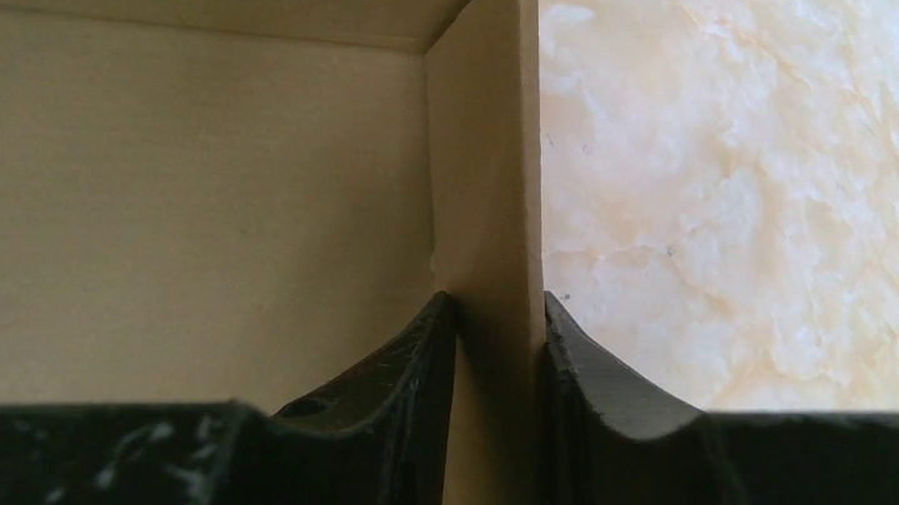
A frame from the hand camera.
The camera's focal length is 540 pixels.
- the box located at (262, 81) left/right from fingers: 63 mm to the left
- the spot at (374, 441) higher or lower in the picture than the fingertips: lower
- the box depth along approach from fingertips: 43 mm
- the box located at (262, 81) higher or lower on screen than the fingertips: higher
